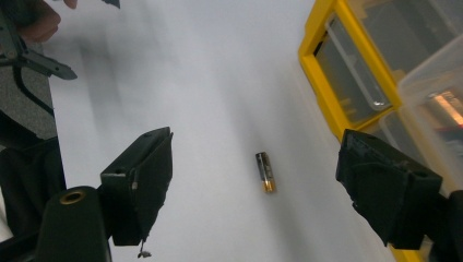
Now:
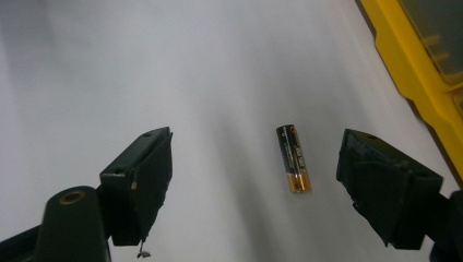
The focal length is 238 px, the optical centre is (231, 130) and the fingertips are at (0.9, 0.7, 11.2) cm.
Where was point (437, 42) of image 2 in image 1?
[348, 102]
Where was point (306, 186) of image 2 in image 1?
[273, 188]
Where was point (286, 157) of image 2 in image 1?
[260, 171]
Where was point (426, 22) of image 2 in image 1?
[341, 90]
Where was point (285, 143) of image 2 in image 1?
[260, 163]
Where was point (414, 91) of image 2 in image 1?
[337, 131]
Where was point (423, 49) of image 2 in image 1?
[339, 107]
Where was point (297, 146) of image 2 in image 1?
[267, 165]
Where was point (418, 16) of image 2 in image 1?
[336, 88]
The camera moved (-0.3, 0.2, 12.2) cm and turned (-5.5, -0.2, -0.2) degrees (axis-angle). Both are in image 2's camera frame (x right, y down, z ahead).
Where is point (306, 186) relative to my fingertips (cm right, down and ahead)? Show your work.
In image 1: (273, 188)
Lens distortion: small
With the camera's turn undone = (273, 188) rotated by (5.5, 0.2, 0.2) degrees = (273, 164)
Disparity in x = 273 - 306 = -33 px
Pixels from centre = 273 - 231 = 42 px
Depth = (focal length · move right - pixels from centre · move ahead) / disparity = (238 · (-0.3) - 42 · 12.2) / (-33) = (-71.4 - 512.4) / (-33) = -583.8 / (-33) = 17.7 cm
Right of the camera = (x - centre x) · depth / focal length = (306 - 231) · 17.7 / 238 = 5.6 cm
Down from the camera = (y - centre y) · depth / focal length = (186 - 130) · 17.7 / 238 = 4.2 cm
From the fingertips = (right, down, depth) - fingertips = (5.6, 4.2, 17.7) - (0.9, 0.7, 11.2) = (4.7, 3.5, 6.5) cm
Between the fingers? no
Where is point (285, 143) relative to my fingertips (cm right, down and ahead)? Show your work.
In image 1: (260, 163)
Lens distortion: small
With the camera's turn undone = (260, 163) rotated by (5.5, 0.2, 0.2) degrees = (261, 140)
Disparity in x = 261 - 285 = -24 px
Pixels from centre = 261 - 231 = 30 px
Depth = (focal length · move right - pixels from centre · move ahead) / disparity = (238 · (-0.3) - 30 · 12.2) / (-24) = (-71.4 - 366) / (-24) = -437.4 / (-24) = 18.2 cm
Right of the camera = (x - centre x) · depth / focal length = (285 - 231) · 18.2 / 238 = 4.1 cm
Down from the camera = (y - centre y) · depth / focal length = (143 - 130) · 18.2 / 238 = 1.0 cm
From the fingertips = (right, down, depth) - fingertips = (4.1, 1.0, 18.2) - (0.9, 0.7, 11.2) = (3.2, 0.3, 7.0) cm
Between the fingers? no
